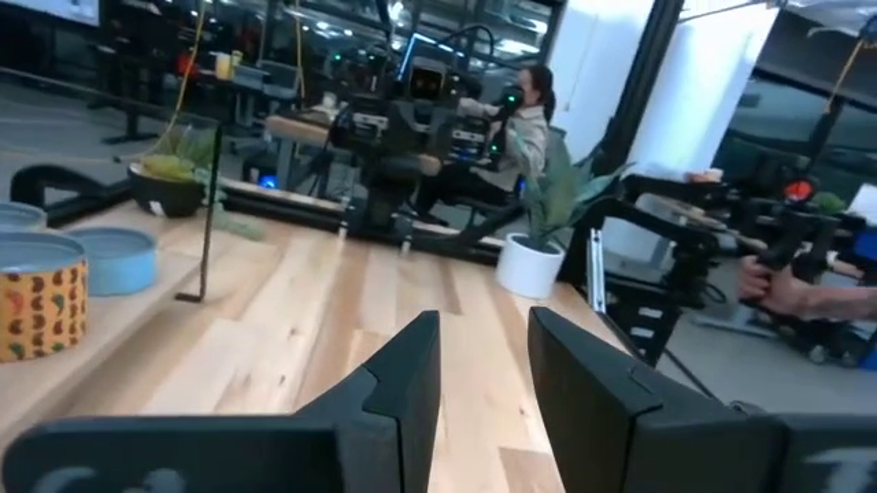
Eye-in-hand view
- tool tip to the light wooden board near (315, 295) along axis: 381 millimeters
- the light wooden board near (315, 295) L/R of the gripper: left
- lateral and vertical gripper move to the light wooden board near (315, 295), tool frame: left 162 millimeters, down 173 millimeters
